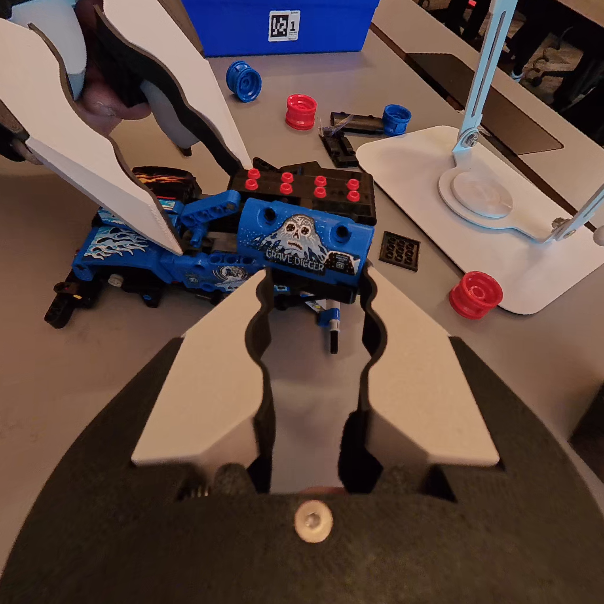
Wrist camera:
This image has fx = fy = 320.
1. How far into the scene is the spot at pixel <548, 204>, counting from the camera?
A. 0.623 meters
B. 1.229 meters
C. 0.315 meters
C.
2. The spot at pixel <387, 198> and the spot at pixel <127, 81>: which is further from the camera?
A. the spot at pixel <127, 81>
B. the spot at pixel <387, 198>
B.
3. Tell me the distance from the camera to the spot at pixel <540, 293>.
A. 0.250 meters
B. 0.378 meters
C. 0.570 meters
A.
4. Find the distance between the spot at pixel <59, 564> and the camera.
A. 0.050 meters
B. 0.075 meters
A.
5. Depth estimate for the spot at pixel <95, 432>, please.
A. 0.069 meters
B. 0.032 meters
A.
